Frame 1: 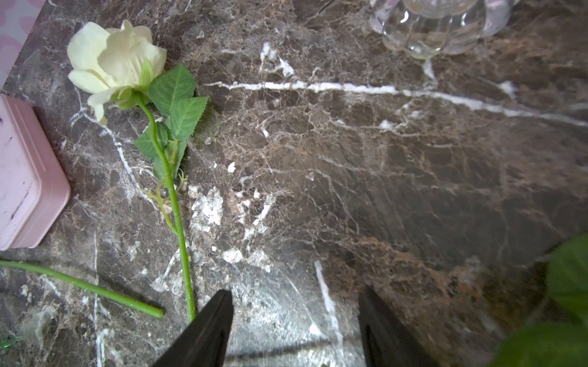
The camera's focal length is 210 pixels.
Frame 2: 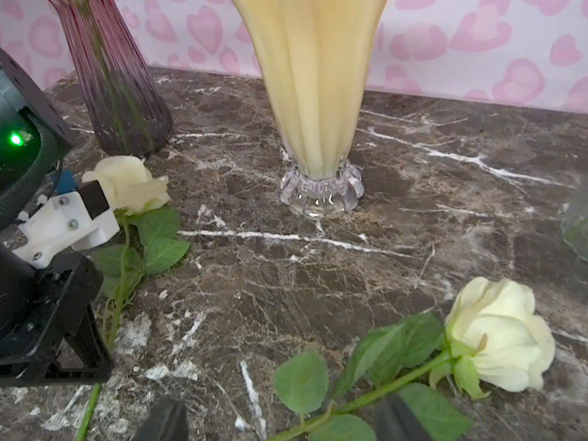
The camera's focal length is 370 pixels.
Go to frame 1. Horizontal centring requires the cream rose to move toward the right.
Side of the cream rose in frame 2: right.
